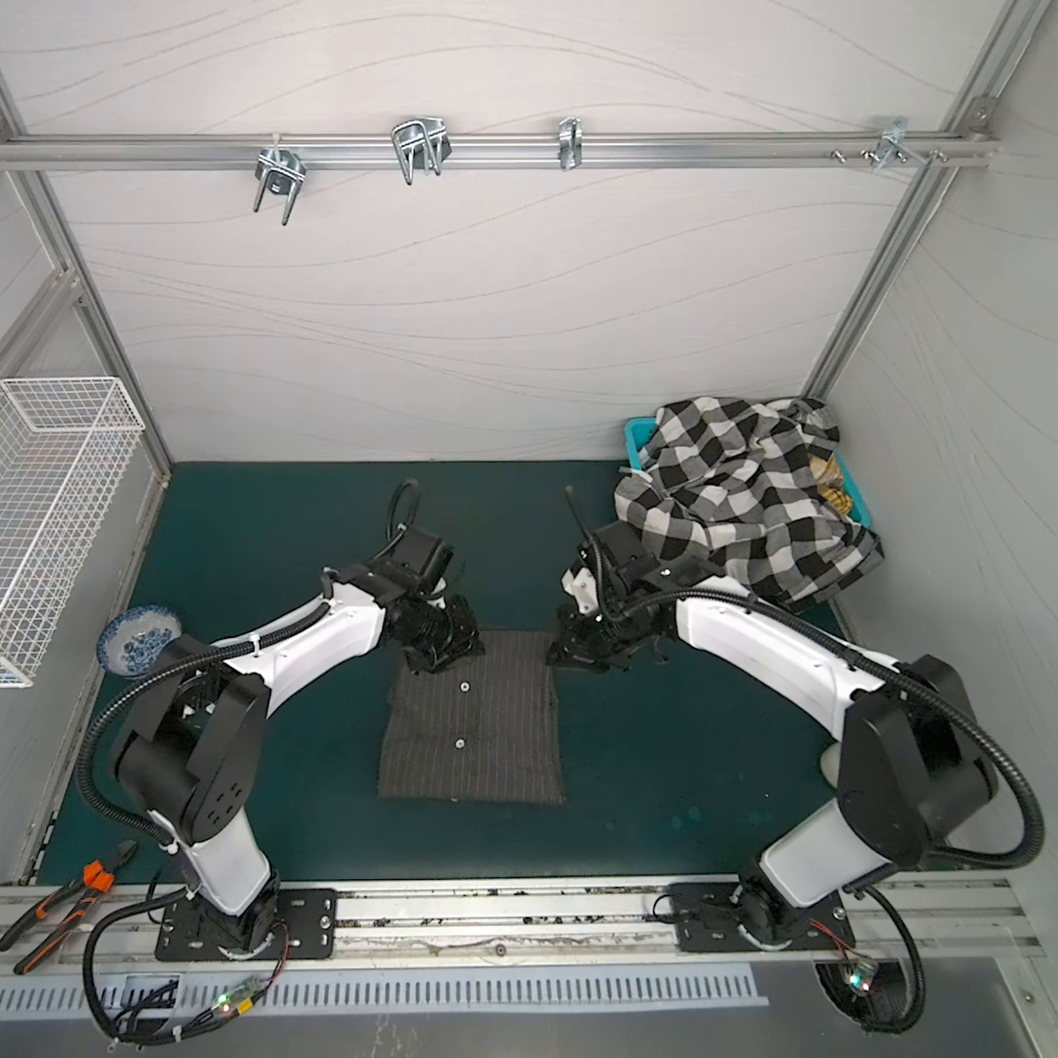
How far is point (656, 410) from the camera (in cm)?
118.9
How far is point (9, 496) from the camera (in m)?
0.760
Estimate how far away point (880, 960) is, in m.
0.724
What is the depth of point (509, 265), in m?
0.972
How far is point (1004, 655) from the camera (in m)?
0.780
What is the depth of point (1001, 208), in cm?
79.6
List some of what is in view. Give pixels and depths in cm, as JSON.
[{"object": "yellow patterned cloth", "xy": [826, 472], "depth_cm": 108.0}, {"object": "teal plastic basket", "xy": [638, 431], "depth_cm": 116.9}, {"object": "metal bracket with bolts", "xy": [890, 146], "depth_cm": 79.2}, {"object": "white slotted cable duct", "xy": [747, 987], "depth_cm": 71.8}, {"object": "orange black pliers", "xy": [99, 876], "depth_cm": 76.8}, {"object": "horizontal aluminium rail", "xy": [859, 148], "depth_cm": 81.9}]
